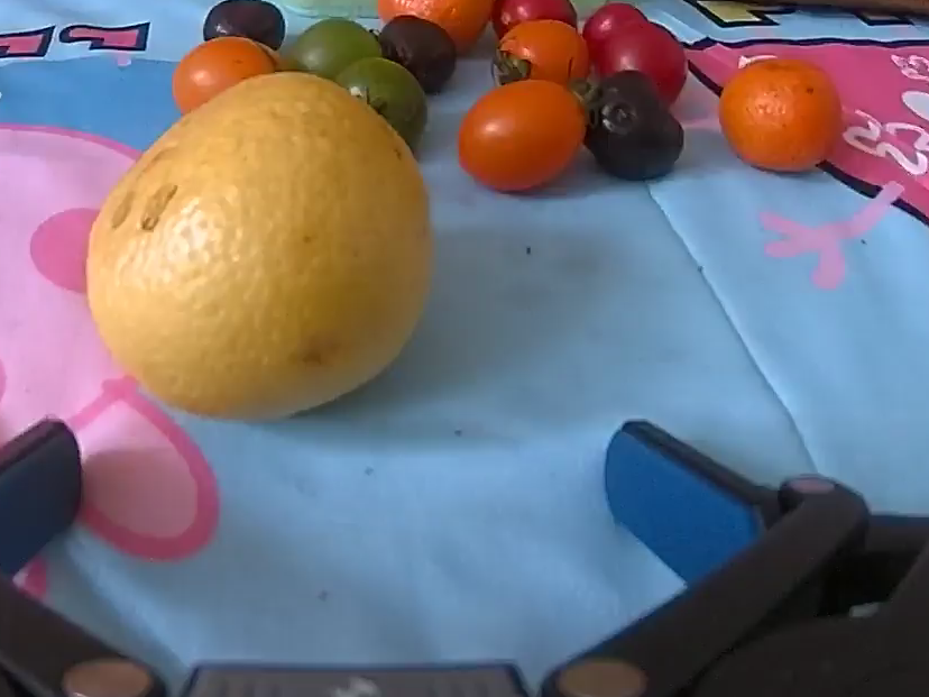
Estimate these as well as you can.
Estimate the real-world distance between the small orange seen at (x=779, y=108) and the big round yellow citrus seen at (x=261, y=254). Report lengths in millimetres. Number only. 164
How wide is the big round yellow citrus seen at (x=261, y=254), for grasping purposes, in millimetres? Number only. 61
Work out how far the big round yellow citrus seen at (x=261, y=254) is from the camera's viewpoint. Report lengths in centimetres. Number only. 12.7
